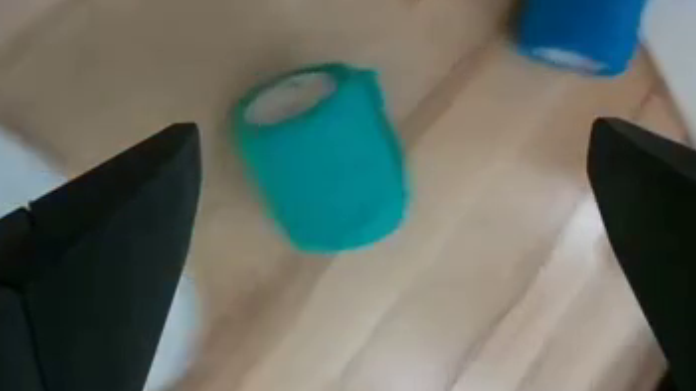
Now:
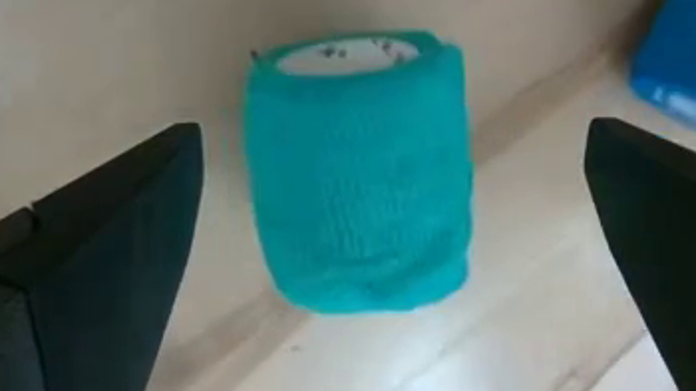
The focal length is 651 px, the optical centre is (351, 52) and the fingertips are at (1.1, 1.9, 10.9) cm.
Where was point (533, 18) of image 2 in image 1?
[448, 17]
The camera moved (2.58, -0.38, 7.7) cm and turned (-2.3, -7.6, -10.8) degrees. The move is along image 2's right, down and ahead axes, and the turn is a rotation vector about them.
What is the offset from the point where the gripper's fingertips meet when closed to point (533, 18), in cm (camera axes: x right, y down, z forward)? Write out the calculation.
Match in image 1: (448, 17)
Lens distortion: small, but there's too little parallax to triangulate reliably
Estimated depth ≈ 18.2 cm
Right of the camera = (x − centre x) × depth ÷ focal length = (533 − 351) × 18.2 ÷ 651 = 5.1 cm
Down from the camera = (y − centre y) × depth ÷ focal length = (18 − 52) × 18.2 ÷ 651 = -1.0 cm
From the fingertips = (right, down, depth) − fingertips = (5.1, -1.0, 18.2) − (1.1, 1.9, 10.9) = (4.0, -2.9, 7.3) cm
Between the fingers? no
